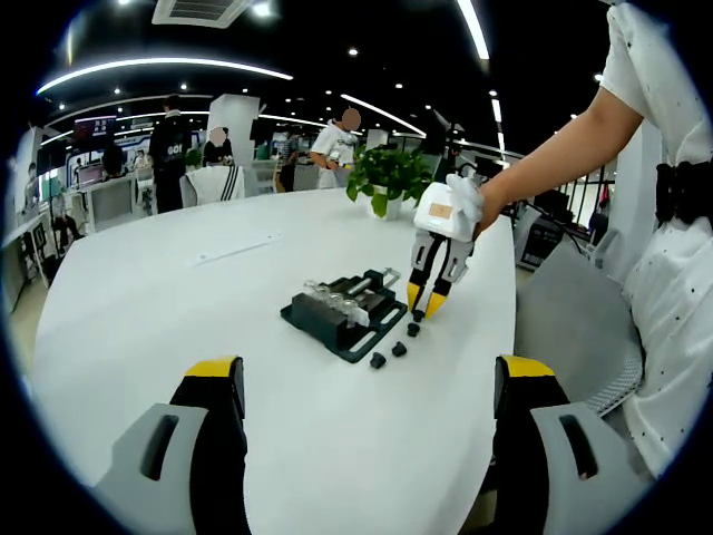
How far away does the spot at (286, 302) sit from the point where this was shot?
35.2 cm
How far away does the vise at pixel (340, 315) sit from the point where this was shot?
26.8 cm
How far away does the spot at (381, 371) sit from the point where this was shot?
25.0 cm
